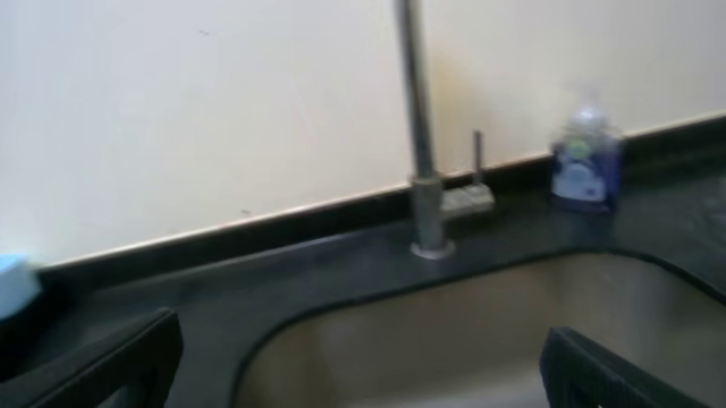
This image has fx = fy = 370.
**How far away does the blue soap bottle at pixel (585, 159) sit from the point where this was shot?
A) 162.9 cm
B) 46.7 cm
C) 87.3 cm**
B)

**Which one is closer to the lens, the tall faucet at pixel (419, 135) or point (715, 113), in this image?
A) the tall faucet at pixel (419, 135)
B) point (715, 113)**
A)

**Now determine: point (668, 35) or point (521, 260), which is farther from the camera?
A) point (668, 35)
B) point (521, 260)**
A)

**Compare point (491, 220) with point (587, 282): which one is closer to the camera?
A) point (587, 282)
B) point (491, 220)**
A)

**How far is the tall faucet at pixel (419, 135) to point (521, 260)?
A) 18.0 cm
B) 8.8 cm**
A)

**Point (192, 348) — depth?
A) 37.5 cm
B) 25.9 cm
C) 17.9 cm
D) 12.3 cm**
A)

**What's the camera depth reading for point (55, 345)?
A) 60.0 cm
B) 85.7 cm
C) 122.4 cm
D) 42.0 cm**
D)

